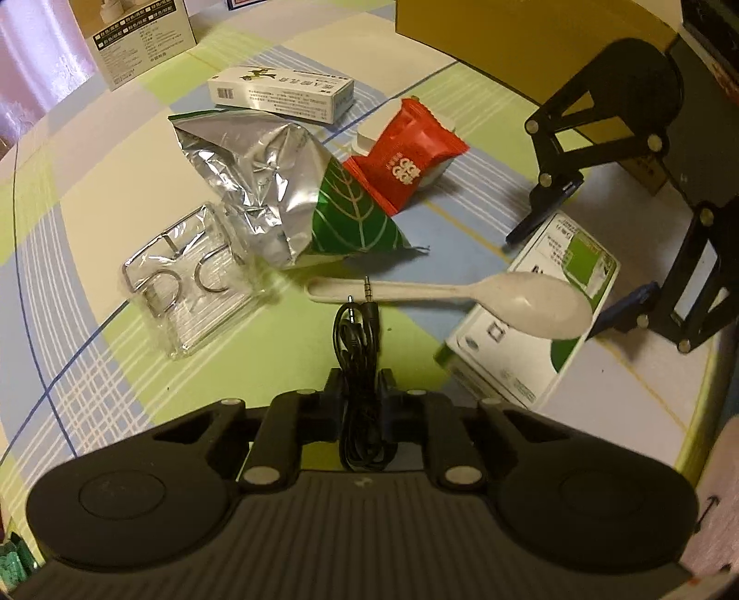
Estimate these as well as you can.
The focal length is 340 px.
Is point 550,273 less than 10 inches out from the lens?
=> Yes
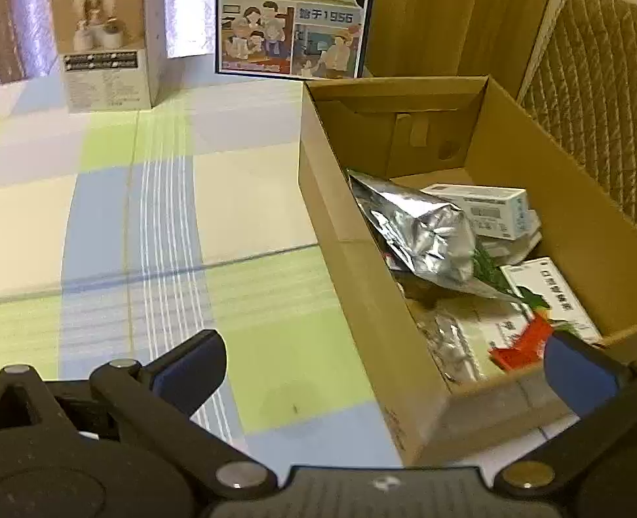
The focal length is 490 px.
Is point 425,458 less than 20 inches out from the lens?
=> Yes
